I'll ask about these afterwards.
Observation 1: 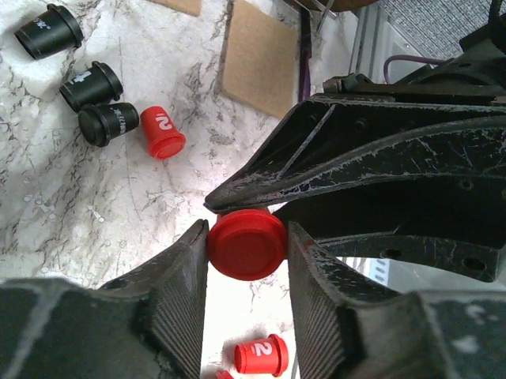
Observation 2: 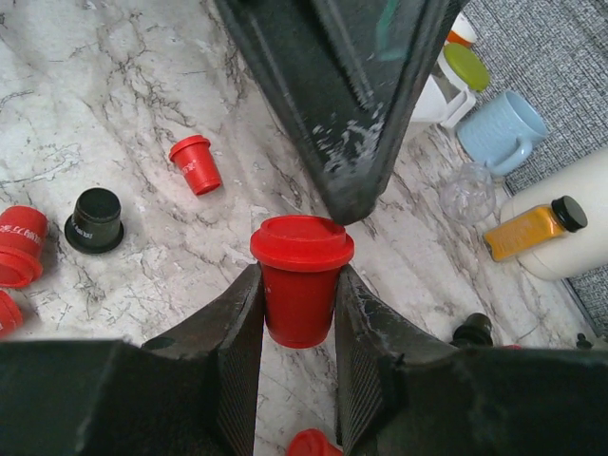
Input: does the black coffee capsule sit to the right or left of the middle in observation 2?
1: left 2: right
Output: 1: left
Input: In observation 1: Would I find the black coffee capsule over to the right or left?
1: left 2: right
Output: 1: left
